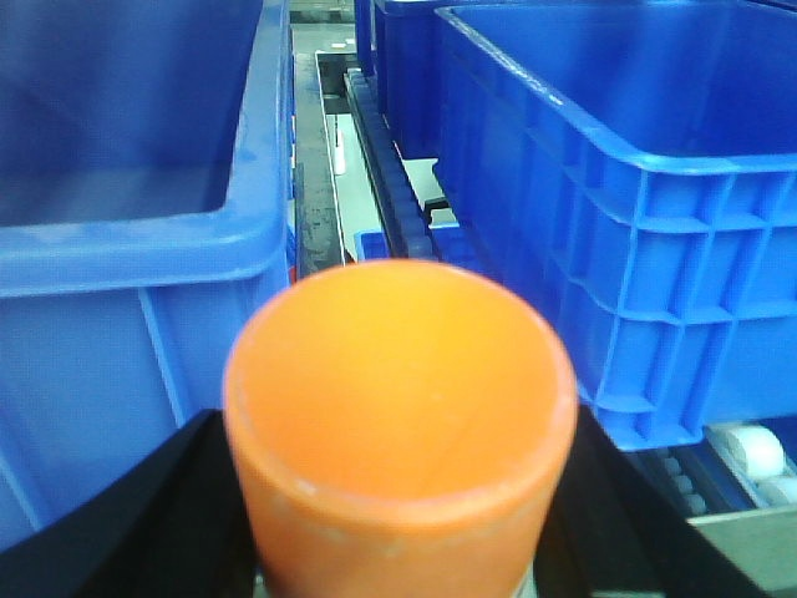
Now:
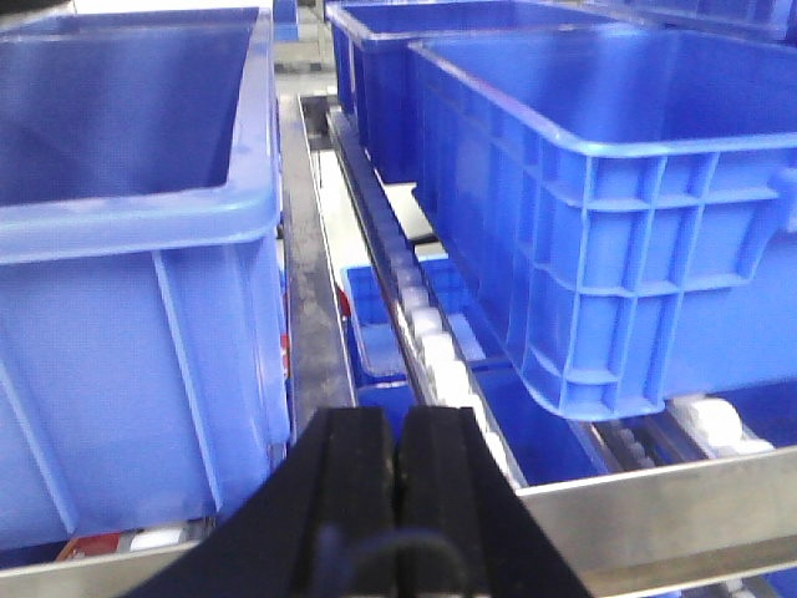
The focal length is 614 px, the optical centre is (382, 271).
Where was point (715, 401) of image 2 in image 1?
[756, 429]
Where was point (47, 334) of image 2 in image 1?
[21, 367]
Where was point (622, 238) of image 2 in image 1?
[673, 261]
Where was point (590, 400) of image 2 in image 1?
[622, 428]
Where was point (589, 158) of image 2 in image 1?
[645, 173]
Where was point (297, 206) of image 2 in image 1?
[309, 184]
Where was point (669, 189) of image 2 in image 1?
[731, 210]
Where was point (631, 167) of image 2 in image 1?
[692, 184]
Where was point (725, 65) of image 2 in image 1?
[781, 44]
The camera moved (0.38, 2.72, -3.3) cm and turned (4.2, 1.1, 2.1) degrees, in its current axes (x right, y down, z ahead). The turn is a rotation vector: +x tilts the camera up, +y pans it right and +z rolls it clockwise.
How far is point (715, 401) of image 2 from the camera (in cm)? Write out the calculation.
In image 1: (756, 429)
Lens distortion: small
Without the rotation = (756, 429) rotated by (-4.2, -1.1, -2.1) degrees = (754, 462)
Parallax in y = 462 − 401 = 61 px
Pixels from centre = 462 − 271 = 191 px
Depth = (focal length × move down − pixels from centre × move ahead) / parallax = (614 × 2.72 − 191 × (-3.3)) / 61 = (1670.08 − (-630.3)) / 61 = 2300.38 / 61 = 37.7 cm
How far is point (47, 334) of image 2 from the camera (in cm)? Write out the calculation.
In image 1: (21, 367)
Lens distortion: small
Without the rotation = (21, 367) rotated by (-4.2, -1.1, -2.1) degrees = (4, 429)
Parallax in y = 429 − 334 = 95 px
Pixels from centre = 429 − 271 = 158 px
Depth = (focal length × move down − pixels from centre × move ahead) / parallax = (614 × 2.72 − 158 × (-3.3)) / 95 = (1670.08 − (-521.4)) / 95 = 2191.48 / 95 = 23.1 cm
